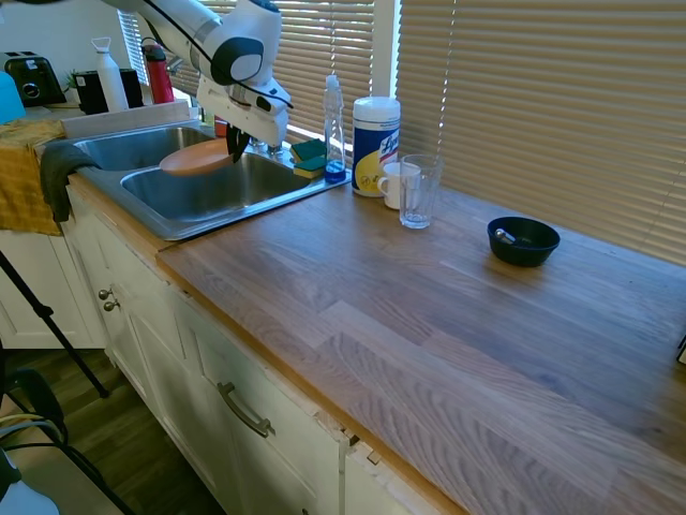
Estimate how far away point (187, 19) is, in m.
0.668
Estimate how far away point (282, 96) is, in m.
0.822
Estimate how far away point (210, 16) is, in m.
0.673
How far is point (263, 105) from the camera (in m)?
0.803
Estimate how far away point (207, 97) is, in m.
0.863
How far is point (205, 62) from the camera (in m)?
0.675
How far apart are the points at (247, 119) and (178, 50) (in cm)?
18.8
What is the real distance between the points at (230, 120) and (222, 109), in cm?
2.6
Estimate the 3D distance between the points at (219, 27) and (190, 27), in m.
0.047
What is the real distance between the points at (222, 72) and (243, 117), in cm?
17.7
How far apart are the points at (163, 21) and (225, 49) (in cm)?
11.5
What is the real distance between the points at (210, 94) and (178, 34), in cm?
18.2
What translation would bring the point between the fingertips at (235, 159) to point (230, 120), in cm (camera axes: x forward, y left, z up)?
-8.6, -1.3, 6.0
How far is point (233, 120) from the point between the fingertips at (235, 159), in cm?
10.8
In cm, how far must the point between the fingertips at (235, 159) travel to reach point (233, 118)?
11.2
